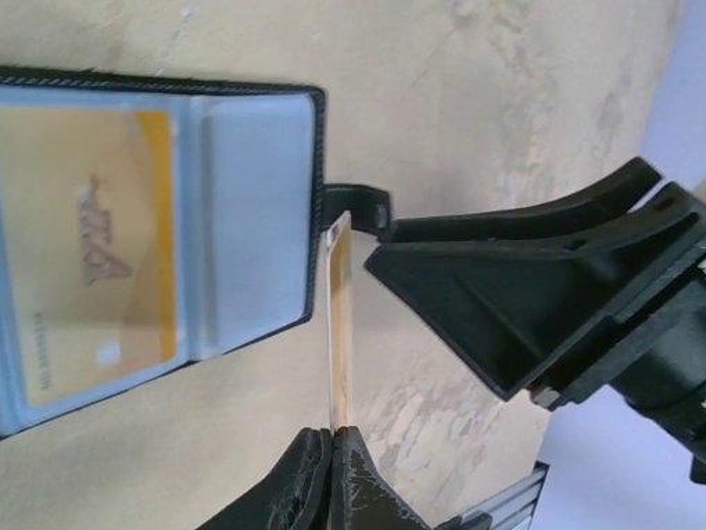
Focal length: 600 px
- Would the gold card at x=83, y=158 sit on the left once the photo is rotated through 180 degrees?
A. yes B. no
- B
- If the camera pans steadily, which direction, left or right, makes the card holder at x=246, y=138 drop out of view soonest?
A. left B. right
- B
